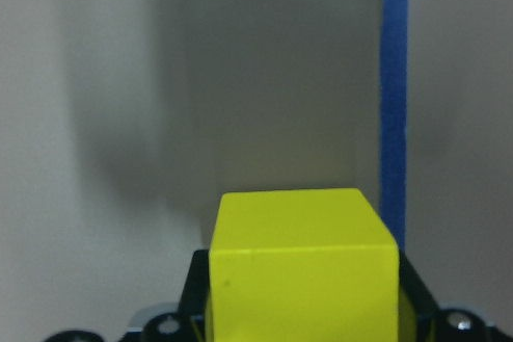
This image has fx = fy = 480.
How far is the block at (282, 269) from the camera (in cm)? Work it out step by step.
Real size ≈ 4.8 cm
Edge pixels: (210, 269), (397, 269)
Size in pixels = 397 - 210 = 187 px
Distance from the camera = focal length * real size / size in pixels = 480 * 4.8 / 187 = 12.3 cm
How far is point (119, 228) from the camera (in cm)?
17.7
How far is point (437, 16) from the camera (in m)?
0.171
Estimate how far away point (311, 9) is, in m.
0.169
